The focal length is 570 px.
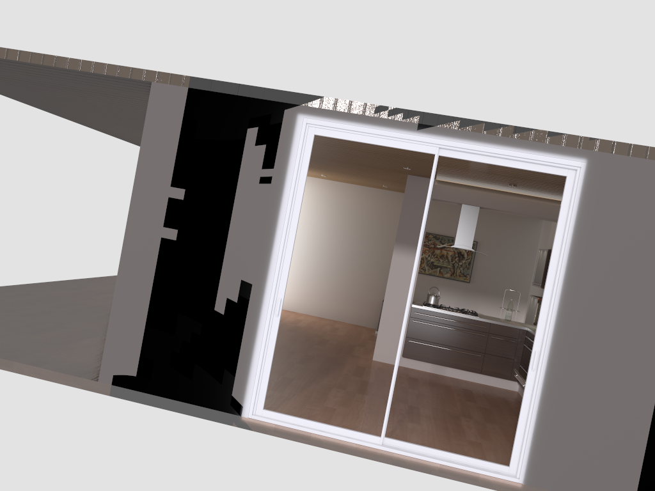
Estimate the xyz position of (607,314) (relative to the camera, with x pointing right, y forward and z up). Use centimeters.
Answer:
(219, 443, -54)

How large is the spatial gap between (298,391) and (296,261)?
5537 mm

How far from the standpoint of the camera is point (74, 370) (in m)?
5.24

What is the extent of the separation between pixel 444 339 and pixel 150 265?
14.7 ft

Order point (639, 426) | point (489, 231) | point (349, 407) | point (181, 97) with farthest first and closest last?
point (489, 231), point (349, 407), point (181, 97), point (639, 426)

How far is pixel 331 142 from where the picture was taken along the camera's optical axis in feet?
21.3

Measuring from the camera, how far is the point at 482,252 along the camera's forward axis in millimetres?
10776

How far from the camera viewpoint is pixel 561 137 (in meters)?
4.49

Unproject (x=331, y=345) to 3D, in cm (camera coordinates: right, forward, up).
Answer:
(5, 862, -152)

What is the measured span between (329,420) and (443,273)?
6.19m

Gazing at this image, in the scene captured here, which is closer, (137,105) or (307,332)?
(137,105)

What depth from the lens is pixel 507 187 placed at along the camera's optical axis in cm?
741

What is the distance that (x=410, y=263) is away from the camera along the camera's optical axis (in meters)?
8.07

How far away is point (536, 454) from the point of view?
4503 millimetres

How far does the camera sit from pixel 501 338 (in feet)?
25.5

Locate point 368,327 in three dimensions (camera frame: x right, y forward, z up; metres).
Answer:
(0.79, 11.05, -1.60)

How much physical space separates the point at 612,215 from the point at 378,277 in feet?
22.3

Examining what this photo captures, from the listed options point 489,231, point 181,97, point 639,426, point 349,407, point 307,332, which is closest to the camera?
point 639,426

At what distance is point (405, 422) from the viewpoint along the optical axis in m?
5.53

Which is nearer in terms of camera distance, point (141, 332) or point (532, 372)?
point (532, 372)

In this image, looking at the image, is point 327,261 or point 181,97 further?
point 327,261

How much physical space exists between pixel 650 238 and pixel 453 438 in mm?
2469

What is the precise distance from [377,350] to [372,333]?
7.72ft
